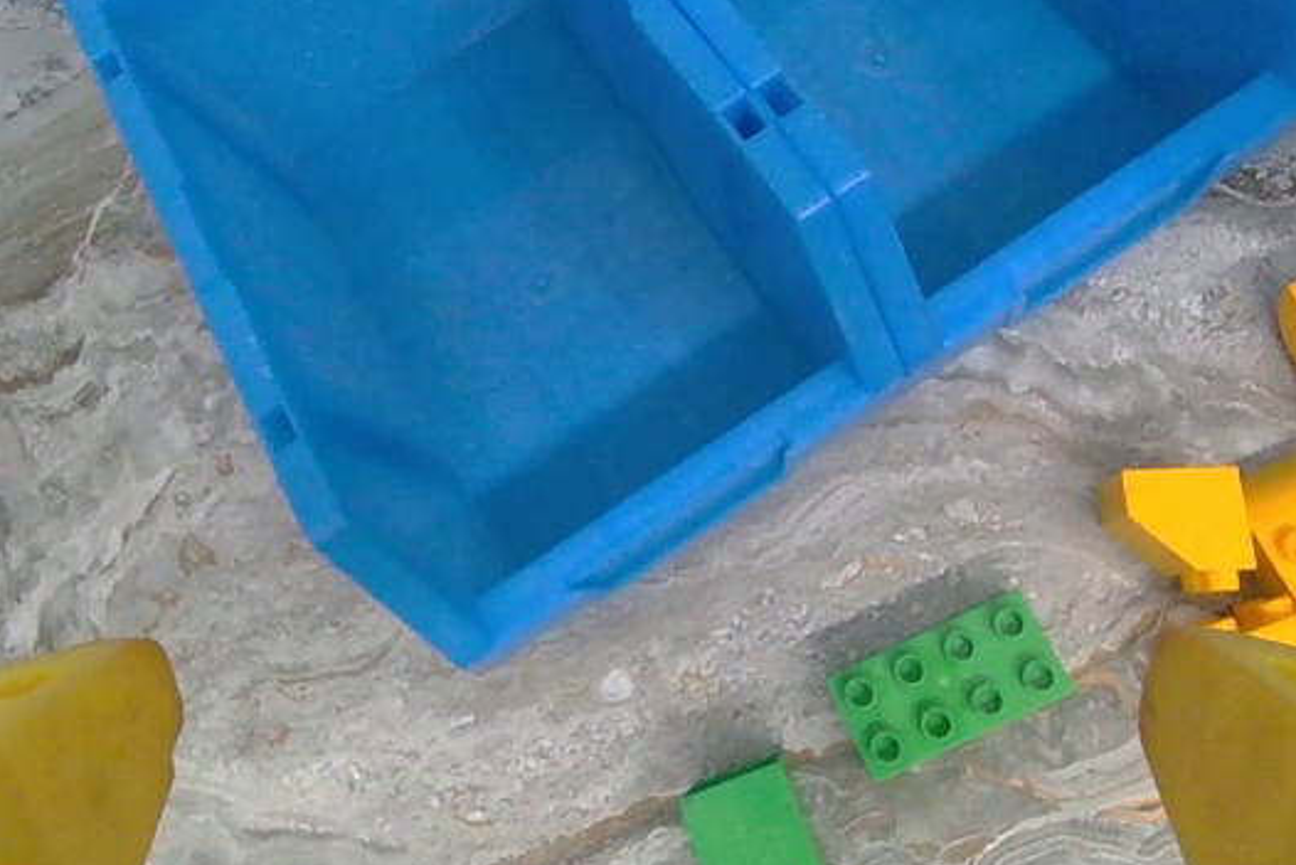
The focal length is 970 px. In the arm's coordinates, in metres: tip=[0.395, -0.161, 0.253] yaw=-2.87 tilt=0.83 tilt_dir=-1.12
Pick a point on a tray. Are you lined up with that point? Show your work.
Tray: pixel (210, 225)
Spot straight below the gripper: (794, 695)
Error right in the image ~ -0.151 m
Error up in the image ~ 0.124 m
Image right, in the arm's axes = (cos(yaw), sin(yaw)) = (cos(-2.87), sin(-2.87)) = (-0.963, -0.268)
Image up, in the arm's axes = (-sin(yaw), cos(yaw)) = (0.268, -0.963)
Move = error right * image right + error up * image up = -0.151 * (-0.963, -0.268) + 0.124 * (0.268, -0.963) = (0.179, -0.079) m
Goal = tip + move = (0.395, -0.161) + (0.179, -0.079) = (0.574, -0.240) m
Distance to move = sqrt(0.179**2 + (-0.079)**2) = 0.196 m
Lined up (within 0.02 m)? 0.196 >= 0.02, so no
